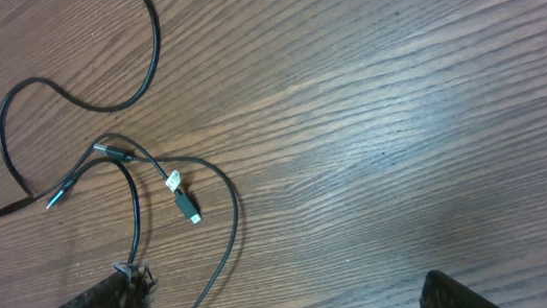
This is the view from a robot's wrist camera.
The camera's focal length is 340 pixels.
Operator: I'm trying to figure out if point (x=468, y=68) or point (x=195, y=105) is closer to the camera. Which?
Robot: point (x=468, y=68)
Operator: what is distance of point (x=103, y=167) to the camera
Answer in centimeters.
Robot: 34.8 cm
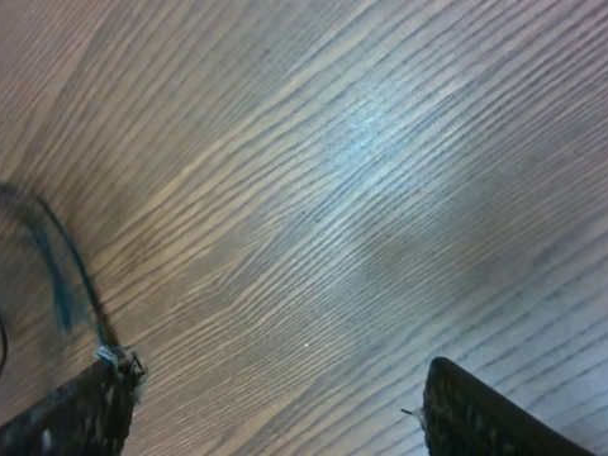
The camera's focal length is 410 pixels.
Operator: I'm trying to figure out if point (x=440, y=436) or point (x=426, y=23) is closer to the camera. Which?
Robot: point (x=440, y=436)
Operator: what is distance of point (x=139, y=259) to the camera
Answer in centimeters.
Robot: 29.3 cm
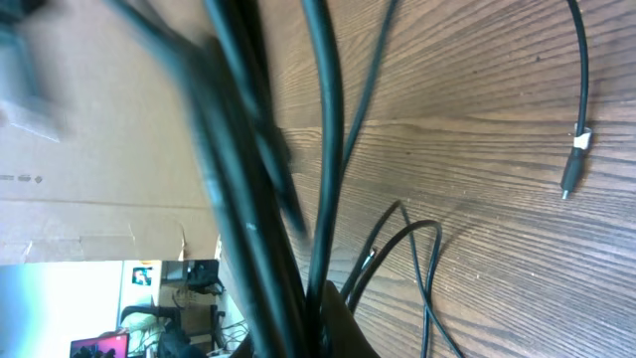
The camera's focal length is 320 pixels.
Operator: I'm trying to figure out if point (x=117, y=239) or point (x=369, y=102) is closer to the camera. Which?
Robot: point (x=369, y=102)
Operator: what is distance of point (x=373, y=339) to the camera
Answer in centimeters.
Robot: 35.5 cm
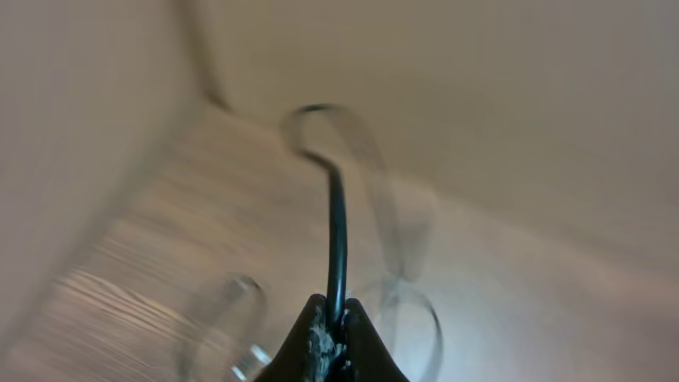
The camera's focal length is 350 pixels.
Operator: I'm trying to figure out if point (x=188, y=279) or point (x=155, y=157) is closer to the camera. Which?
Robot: point (x=188, y=279)
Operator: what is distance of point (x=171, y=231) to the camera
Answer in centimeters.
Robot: 57.6 cm
